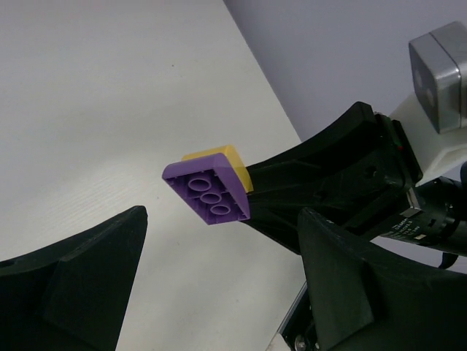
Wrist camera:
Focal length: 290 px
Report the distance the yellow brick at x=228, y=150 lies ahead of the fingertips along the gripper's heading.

4.5 centimeters.

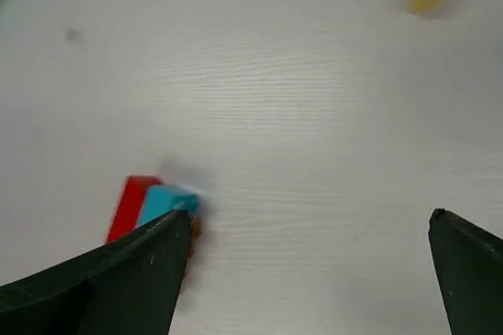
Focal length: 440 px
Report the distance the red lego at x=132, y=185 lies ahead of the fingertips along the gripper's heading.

9.3 centimeters.

